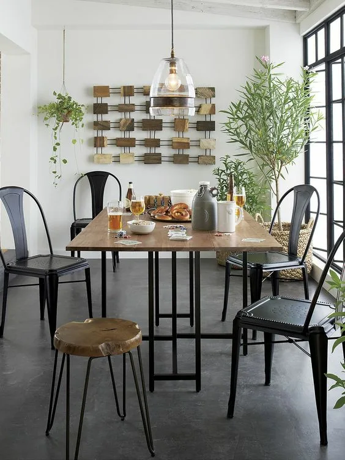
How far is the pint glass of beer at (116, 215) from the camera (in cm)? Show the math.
Edges: (115, 201), (115, 233)
Physical size ≈ 17.7 cm
Size in pixels = 233 - 201 = 32 px
Focal length ≈ 570 px
Depth = focal length * physical size / size in pixels = 570 * 17.7 / 32 = 315.3 cm
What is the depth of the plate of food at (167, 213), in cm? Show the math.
Edges: (149, 212), (191, 212)
Physical size ≈ 27.5 cm
Size in pixels = 191 - 149 = 42 px
Depth = focal length * physical size / size in pixels = 570 * 27.5 / 42 = 373.2 cm
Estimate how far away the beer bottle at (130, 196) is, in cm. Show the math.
Edges: (132, 182), (126, 211)
Physical size ≈ 20.6 cm
Size in pixels = sqrt((132 - 126)^2 + (211 - 182)^2) = 30 px
Depth = focal length * physical size / size in pixels = 570 * 20.6 / 30 = 391.4 cm
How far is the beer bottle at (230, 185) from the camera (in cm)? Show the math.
Edges: (231, 173), (229, 201)
Physical size ≈ 17.0 cm
Size in pixels = sqrt((231 - 229)^2 + (201 - 173)^2) = 28 px
Depth = focal length * physical size / size in pixels = 570 * 17.0 / 28 = 346.1 cm
